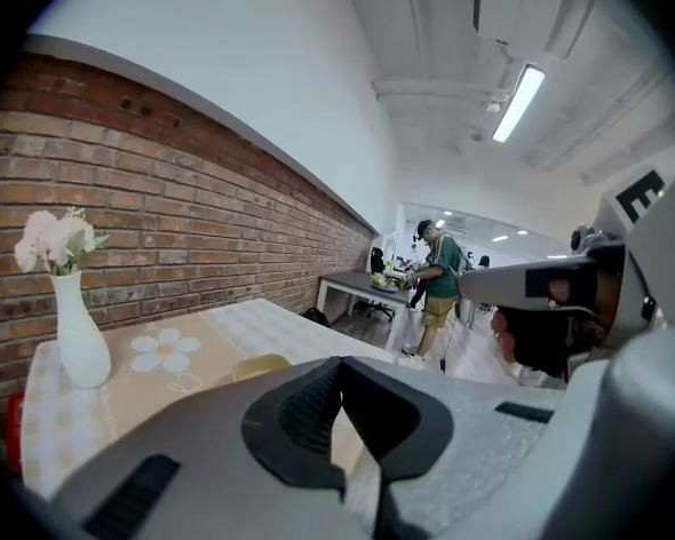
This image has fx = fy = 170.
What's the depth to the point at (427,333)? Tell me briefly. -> 1.66 meters, roughly.
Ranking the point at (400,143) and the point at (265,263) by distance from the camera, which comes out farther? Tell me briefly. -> I think the point at (400,143).
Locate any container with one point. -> (259,367)
